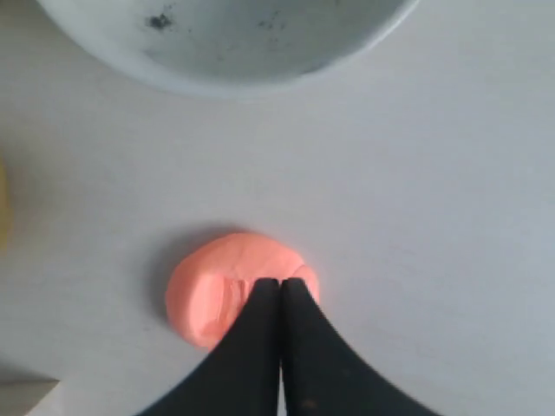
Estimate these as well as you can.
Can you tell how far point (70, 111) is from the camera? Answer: Maybe 17.7 cm.
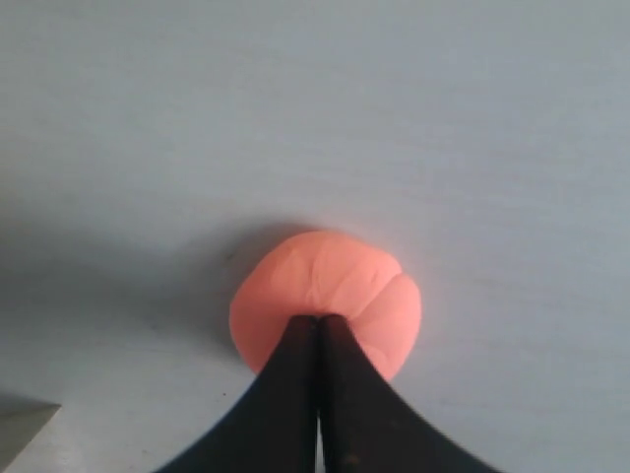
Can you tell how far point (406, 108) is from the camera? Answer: Maybe 12.4 cm.
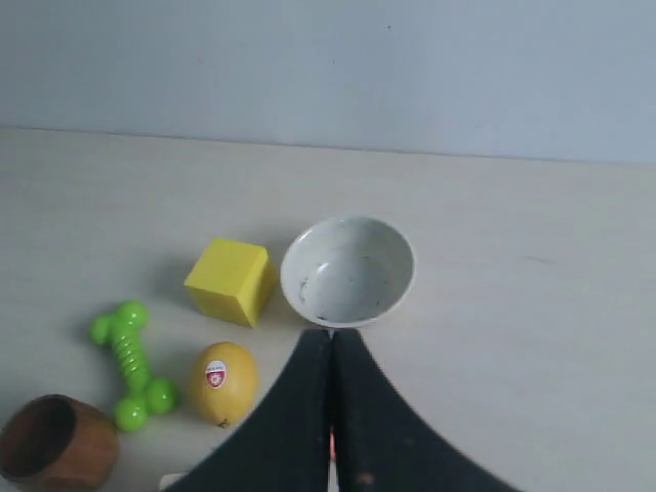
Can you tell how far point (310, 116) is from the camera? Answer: Maybe 62.8 cm.
